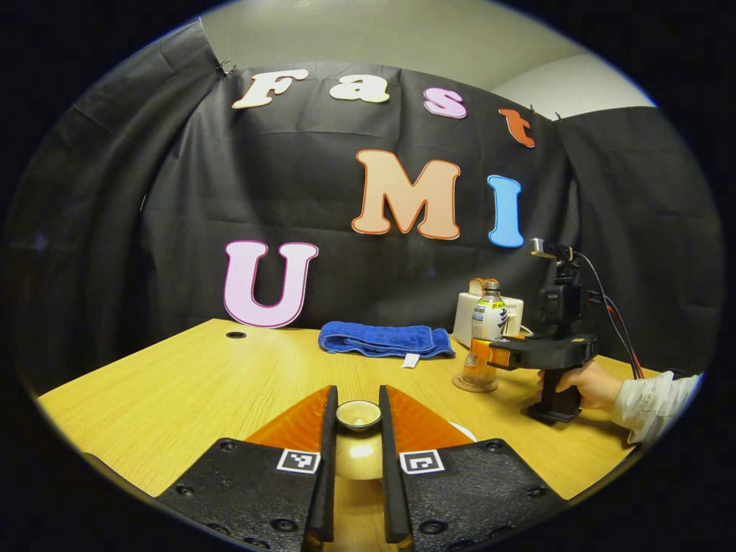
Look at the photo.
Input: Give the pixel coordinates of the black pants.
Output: This photo doesn't show any black pants.
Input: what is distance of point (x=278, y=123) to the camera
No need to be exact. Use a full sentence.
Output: Point (x=278, y=123) appears at a camera distance of 686 mm.
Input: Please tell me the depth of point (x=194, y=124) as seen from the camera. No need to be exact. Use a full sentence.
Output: The camera sees point (x=194, y=124) at a depth of 557 mm.
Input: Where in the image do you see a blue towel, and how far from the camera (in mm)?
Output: (x=382, y=340), 574 mm
